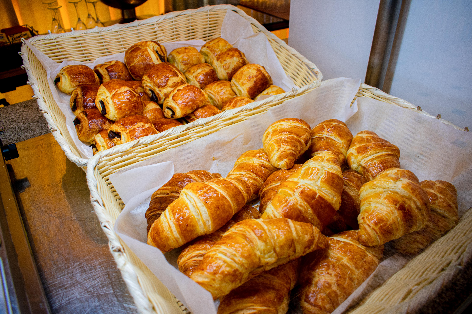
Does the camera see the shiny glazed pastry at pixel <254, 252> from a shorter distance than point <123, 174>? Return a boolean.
True
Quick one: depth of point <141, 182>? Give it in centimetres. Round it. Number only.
39
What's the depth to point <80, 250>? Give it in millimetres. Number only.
391
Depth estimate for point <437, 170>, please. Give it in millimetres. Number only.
412
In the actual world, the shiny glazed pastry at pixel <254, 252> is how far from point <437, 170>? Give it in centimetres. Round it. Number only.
27
